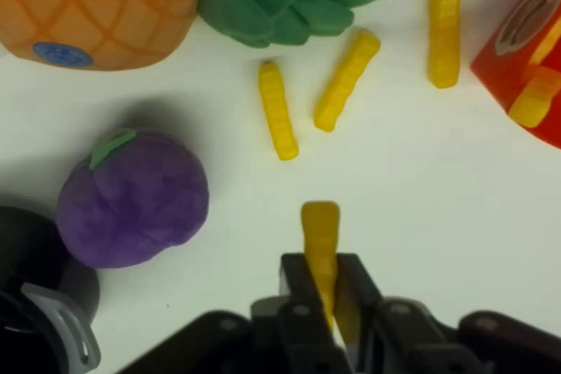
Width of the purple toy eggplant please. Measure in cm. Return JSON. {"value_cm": 8.2}
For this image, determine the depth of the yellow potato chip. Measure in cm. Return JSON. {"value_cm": 17.3}
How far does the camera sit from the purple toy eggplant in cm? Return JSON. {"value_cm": 25.5}
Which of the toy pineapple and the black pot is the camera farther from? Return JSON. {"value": "black pot"}
